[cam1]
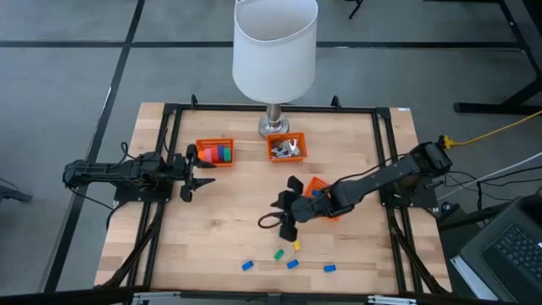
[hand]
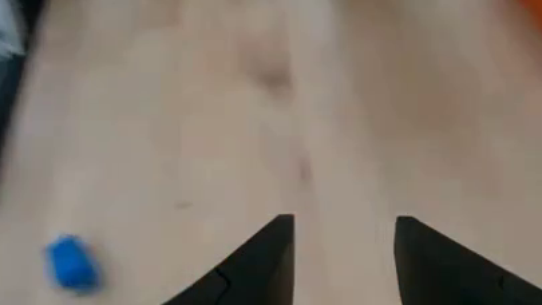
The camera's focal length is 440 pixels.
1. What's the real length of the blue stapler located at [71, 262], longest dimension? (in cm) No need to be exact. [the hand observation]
In the real world, the longest dimension of the blue stapler located at [71, 262] is about 4 cm.
